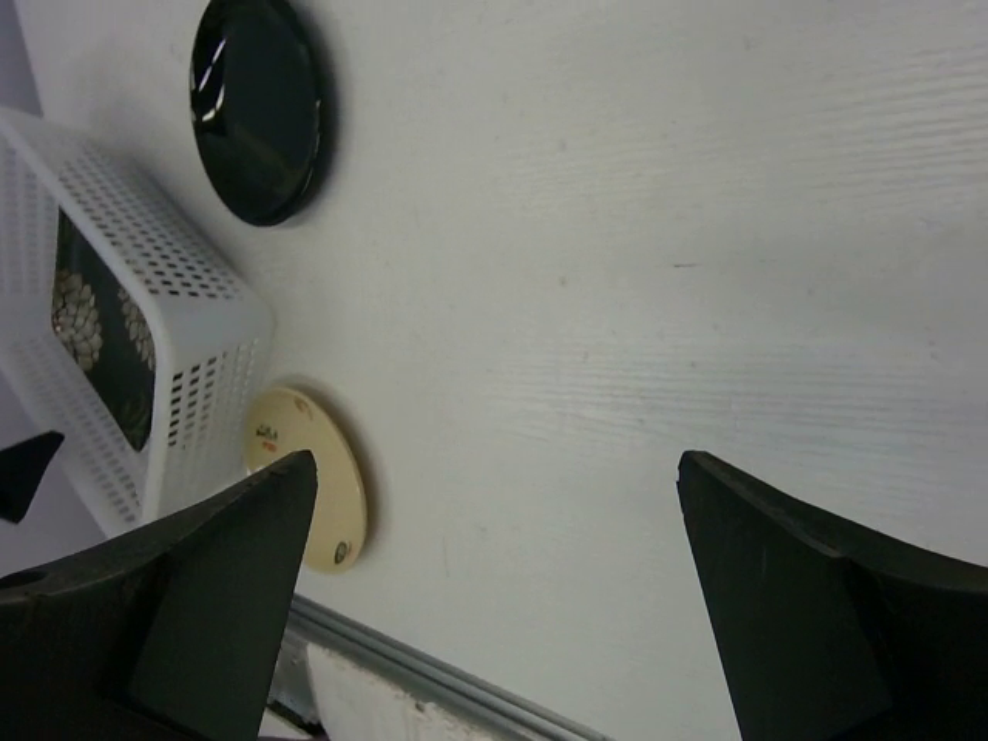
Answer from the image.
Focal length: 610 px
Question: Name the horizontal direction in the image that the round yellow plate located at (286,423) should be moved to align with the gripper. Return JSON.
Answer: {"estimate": "right"}

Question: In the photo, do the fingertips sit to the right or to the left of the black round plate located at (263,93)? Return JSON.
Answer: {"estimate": "right"}

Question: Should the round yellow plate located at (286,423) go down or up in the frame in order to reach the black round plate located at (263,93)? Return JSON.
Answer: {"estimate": "up"}

